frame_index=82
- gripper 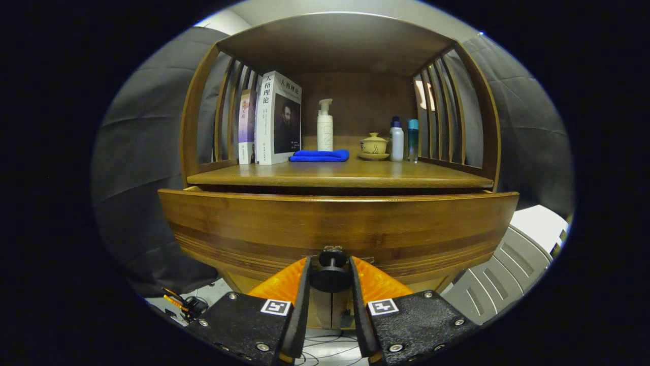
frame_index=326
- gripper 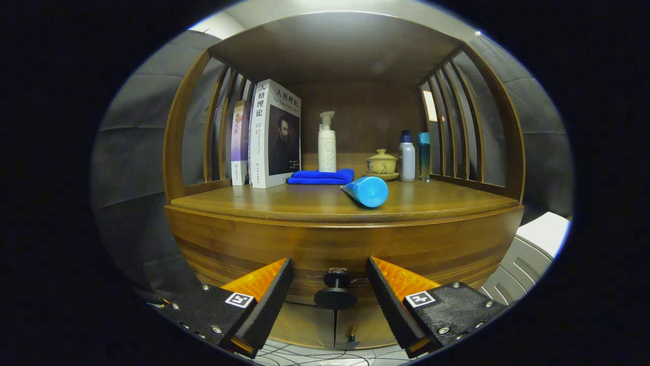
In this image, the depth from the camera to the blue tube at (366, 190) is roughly 16.0 cm.
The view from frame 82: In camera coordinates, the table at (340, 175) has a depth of 21.6 cm.
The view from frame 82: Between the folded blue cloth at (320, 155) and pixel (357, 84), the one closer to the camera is the folded blue cloth at (320, 155).
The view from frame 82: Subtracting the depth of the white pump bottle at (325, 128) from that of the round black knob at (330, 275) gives -30.5 cm.
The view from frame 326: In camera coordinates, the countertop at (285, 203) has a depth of 18.7 cm.
